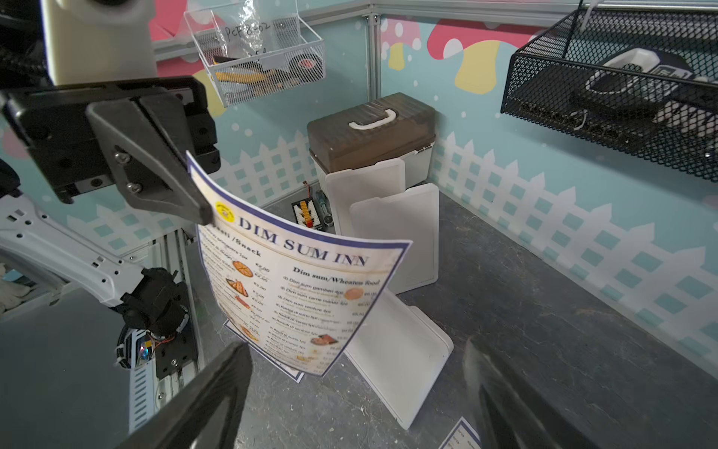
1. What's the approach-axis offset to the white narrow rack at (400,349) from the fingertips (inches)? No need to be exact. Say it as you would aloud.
Seven inches.
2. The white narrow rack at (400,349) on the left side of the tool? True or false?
False.
